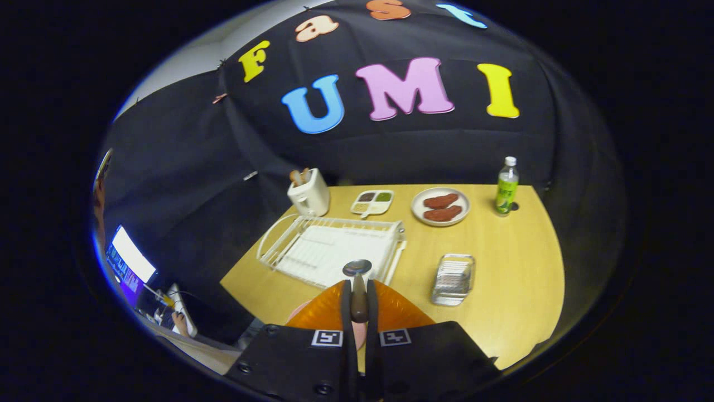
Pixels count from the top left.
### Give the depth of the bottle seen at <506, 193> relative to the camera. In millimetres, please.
408 millimetres

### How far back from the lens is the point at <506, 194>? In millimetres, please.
409 millimetres

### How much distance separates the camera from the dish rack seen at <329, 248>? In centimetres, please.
54.8 centimetres

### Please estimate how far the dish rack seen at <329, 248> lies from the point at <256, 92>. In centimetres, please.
96.7 centimetres

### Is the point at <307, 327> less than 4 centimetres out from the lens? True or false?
false

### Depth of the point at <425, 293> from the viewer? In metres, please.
0.350 metres

